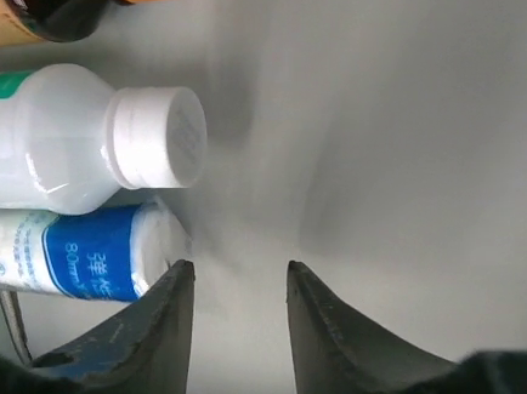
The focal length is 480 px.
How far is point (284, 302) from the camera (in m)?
0.172
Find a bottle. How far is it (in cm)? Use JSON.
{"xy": [50, 140], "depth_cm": 12.7}
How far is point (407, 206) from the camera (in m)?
0.144
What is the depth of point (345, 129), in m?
0.141
